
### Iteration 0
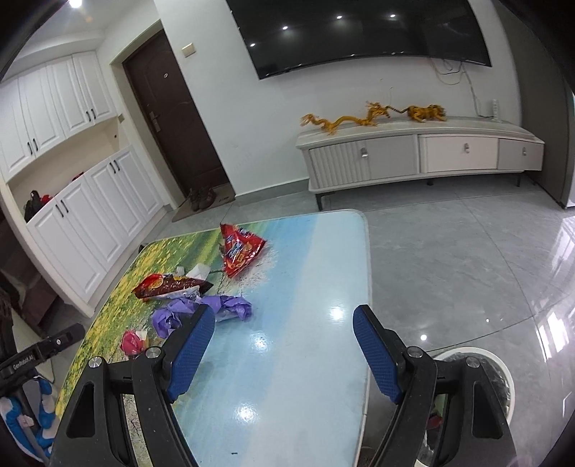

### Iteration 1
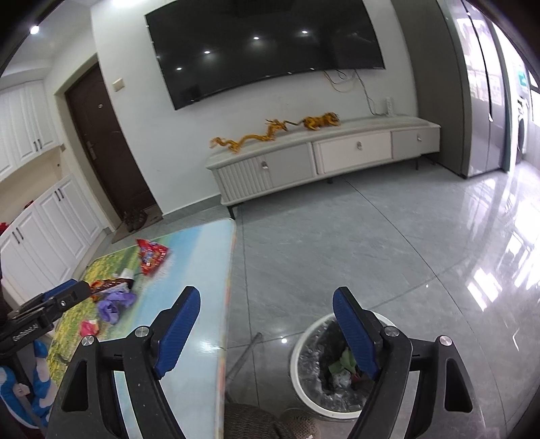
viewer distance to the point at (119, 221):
2172 millimeters
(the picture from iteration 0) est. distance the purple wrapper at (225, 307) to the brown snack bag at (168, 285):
96 millimeters
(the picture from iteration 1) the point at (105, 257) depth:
537 millimeters
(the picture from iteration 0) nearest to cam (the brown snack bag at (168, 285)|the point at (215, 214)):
the brown snack bag at (168, 285)
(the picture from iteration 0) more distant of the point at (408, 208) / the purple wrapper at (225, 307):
the point at (408, 208)
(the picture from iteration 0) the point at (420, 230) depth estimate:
895 millimeters
